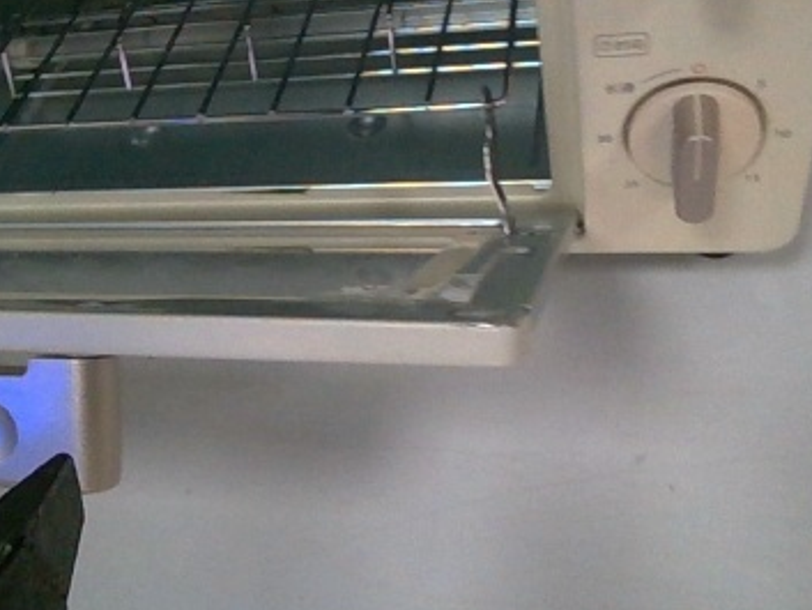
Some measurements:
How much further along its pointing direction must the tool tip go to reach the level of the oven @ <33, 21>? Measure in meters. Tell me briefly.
Estimated 0.352 m.

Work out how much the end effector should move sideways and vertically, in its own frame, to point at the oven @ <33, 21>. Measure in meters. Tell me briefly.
Go 0.162 m to the left and 0.042 m down.

